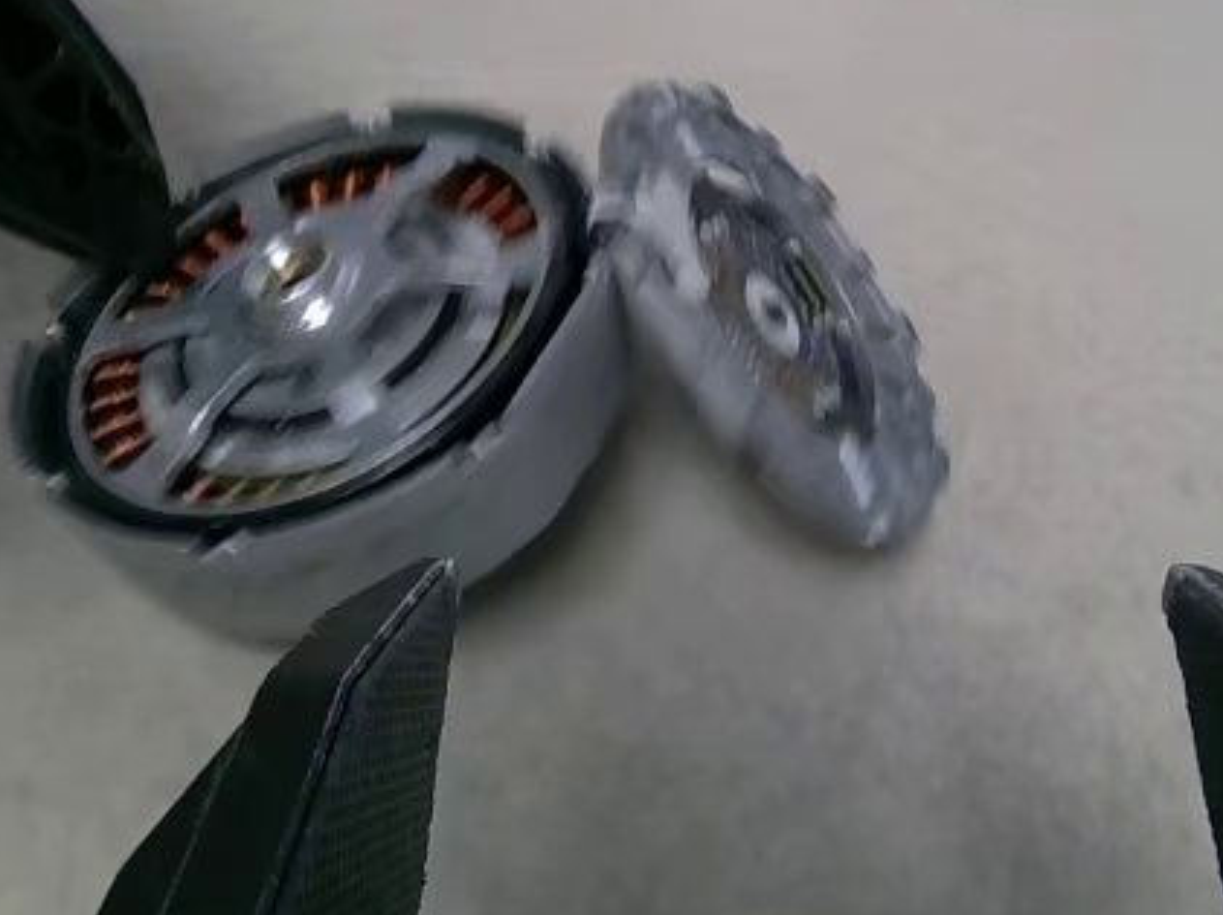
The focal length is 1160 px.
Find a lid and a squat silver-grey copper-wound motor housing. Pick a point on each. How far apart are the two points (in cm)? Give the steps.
Lid: at (759, 300), depth ≈ 16.9 cm
Squat silver-grey copper-wound motor housing: at (364, 376), depth ≈ 15.6 cm
Difference across the image ≈ 5.5 cm
Depth difference = 16.9 − 15.6 = 1.3 cm
Total distance = √(difference across the image² + depth difference²) = √(5.5² + 1.3²) = 5.7 cm
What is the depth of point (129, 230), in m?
0.168
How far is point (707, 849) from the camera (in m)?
0.154
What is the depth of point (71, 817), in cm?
14.7
